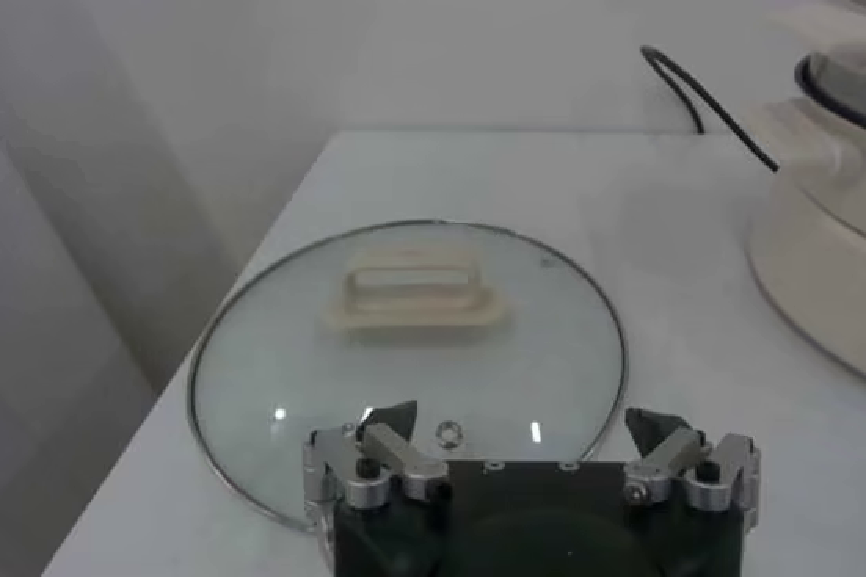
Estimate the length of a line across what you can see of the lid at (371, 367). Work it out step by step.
Real size ≈ 28.1 cm
Opposite edges: (189, 412), (613, 309)
Size in the image = √((613 − 189)² + (412 − 309)²) = 436 px
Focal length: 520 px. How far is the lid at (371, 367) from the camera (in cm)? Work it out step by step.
Depth = focal length × real size / size in the image = 520 × 28.1 / 436 = 33.5 cm
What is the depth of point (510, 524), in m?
0.137
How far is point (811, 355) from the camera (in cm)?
35.0
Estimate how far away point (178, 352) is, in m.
0.862
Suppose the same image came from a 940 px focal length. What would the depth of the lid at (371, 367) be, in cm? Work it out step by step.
Depth = focal length × real size / size in the image = 940 × 28.1 / 436 = 60.6 cm
